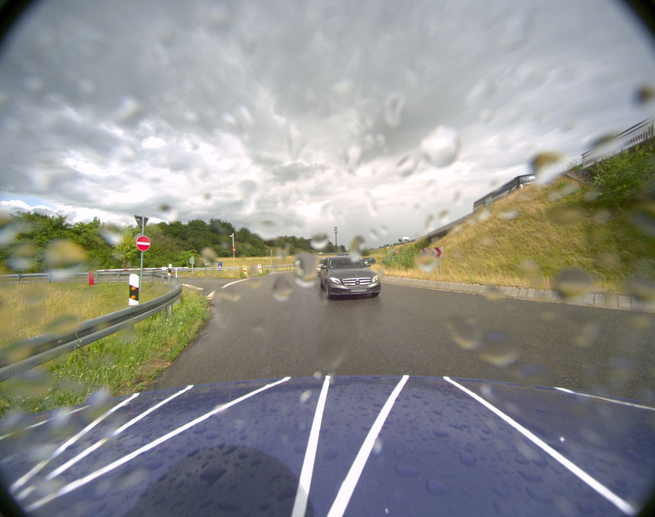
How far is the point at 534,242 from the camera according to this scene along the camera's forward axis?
11.2 metres

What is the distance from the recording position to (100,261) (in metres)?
32.4

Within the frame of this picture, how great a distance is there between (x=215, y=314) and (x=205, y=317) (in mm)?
1177

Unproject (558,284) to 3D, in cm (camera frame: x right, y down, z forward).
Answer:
(798, 81, 798)

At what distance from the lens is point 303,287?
11.8 meters

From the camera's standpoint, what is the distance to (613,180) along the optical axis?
9.93 meters

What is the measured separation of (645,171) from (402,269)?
12332 millimetres

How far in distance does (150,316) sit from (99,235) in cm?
4258

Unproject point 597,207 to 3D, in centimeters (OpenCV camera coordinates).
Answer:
(1283, -257, 1099)

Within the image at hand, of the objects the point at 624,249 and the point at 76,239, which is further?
the point at 76,239

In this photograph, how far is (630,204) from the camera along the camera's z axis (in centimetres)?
1045

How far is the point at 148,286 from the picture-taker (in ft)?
44.1

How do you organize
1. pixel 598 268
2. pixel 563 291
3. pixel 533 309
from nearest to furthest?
pixel 533 309 < pixel 563 291 < pixel 598 268

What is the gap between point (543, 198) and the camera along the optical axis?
13.7m

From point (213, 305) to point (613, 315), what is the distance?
36.3 feet

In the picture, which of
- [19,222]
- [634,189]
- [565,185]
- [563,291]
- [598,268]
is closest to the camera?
[563,291]

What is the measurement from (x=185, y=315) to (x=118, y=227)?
44100mm

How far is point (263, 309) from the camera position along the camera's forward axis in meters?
7.40

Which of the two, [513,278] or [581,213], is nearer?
[513,278]

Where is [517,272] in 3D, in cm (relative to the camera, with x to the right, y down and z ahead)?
(832, 50, 1013)

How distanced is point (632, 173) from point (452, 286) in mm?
9184

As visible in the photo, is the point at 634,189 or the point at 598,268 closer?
the point at 598,268

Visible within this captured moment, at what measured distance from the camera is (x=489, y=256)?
12.3 metres
